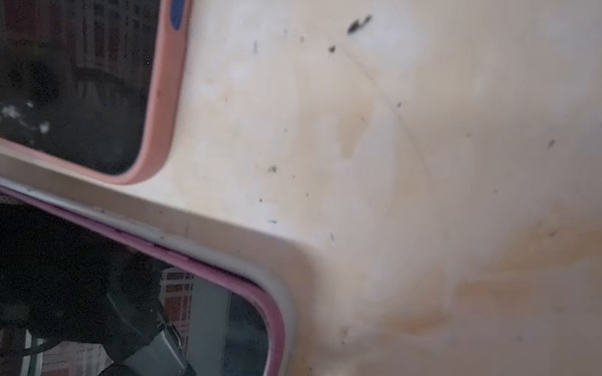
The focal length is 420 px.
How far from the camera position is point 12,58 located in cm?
12.6

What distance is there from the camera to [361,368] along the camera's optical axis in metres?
0.103

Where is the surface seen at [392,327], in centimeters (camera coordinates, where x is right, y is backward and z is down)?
(2.2, -10.0, 3.2)

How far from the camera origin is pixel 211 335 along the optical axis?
0.108 meters

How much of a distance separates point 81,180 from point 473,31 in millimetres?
115

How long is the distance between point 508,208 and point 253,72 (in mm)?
67

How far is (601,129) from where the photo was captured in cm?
8.9

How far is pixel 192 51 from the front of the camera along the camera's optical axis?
0.117 metres

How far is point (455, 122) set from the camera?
0.316 feet

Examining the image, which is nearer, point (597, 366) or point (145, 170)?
point (597, 366)

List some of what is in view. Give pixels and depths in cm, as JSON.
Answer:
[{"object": "grey phone case", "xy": [277, 305], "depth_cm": 10.7}]

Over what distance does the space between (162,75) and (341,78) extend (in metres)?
0.046

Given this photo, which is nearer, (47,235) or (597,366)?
(597,366)

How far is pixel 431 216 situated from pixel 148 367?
88 mm

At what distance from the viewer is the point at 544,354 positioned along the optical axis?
0.298 ft

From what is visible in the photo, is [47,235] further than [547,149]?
Yes

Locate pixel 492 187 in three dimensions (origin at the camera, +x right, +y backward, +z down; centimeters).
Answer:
(4.0, -9.4, 0.1)

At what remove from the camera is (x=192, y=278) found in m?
0.110
